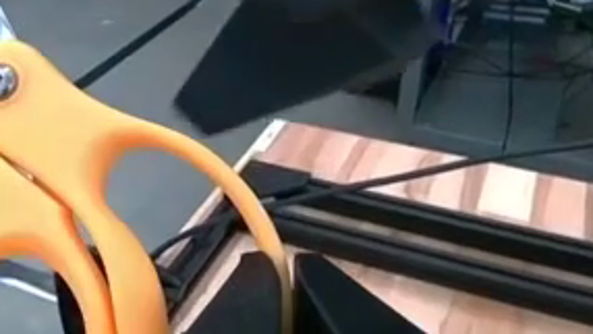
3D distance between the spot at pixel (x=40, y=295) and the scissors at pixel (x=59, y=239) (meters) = 1.737
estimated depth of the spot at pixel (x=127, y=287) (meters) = 0.102
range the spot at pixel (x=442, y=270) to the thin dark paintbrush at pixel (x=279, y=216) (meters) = No thin dark paintbrush visible.
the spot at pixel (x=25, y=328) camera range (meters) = 1.597
